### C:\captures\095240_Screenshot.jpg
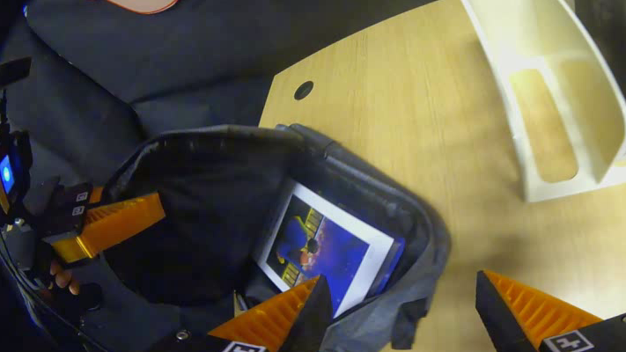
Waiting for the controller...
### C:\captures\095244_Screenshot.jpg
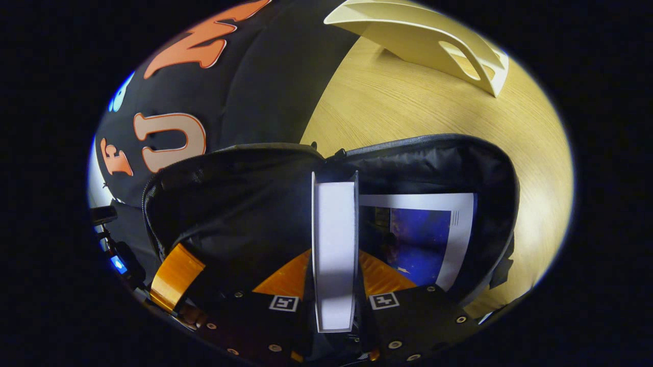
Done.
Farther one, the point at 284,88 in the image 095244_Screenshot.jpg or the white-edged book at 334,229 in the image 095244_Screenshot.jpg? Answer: the point at 284,88 in the image 095244_Screenshot.jpg
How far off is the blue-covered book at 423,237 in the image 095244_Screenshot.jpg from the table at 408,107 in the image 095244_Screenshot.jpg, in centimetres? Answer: 23.1 cm
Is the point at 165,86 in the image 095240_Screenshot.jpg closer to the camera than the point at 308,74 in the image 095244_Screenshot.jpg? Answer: no
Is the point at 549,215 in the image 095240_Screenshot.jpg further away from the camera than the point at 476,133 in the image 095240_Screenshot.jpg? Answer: no
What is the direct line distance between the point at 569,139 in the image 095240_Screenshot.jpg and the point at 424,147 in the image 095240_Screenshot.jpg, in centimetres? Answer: 18.7 cm
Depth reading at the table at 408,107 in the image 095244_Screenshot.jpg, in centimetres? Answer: 22.2 cm
